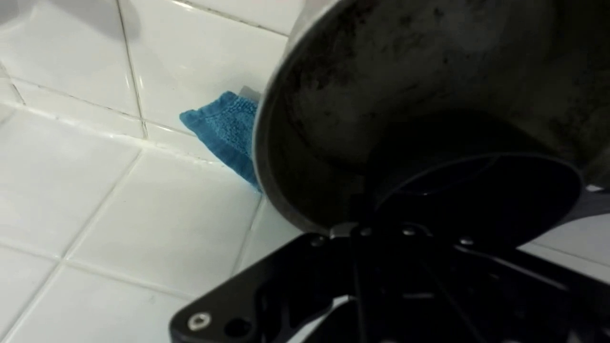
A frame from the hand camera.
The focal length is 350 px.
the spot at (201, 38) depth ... 22 centimetres
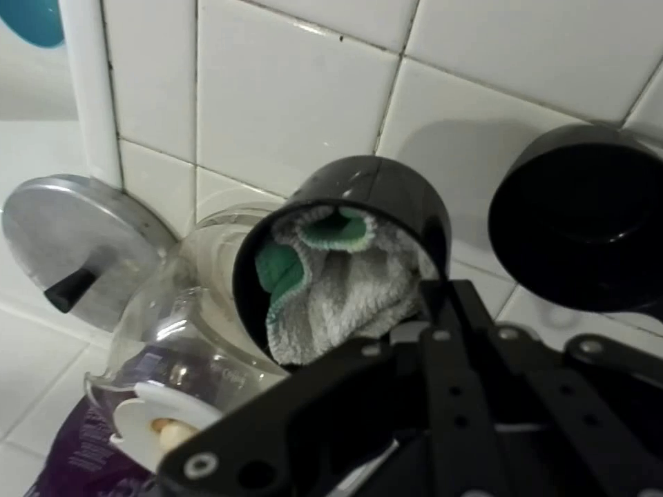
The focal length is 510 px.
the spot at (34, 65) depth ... 58 centimetres
